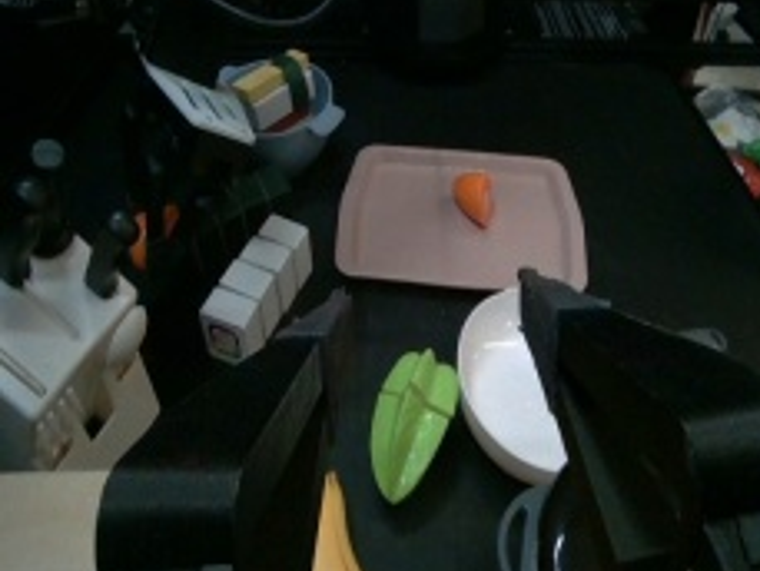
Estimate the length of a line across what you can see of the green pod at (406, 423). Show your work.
Physical size ~ 4.4 cm
Opposite edges: (377, 409), (439, 440)
Size in pixels = sqrt((439 - 377)**2 + (440 - 409)**2) = 69 px
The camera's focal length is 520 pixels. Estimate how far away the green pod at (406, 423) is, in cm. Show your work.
Depth = focal length * physical size / size in pixels = 520 * 4.4 / 69 = 33.2 cm
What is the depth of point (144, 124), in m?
0.36
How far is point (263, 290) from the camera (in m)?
0.40
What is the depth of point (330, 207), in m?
0.54
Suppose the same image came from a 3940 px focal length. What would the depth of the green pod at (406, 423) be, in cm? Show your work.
Depth = focal length * physical size / size in pixels = 3940 * 4.4 / 69 = 251.2 cm
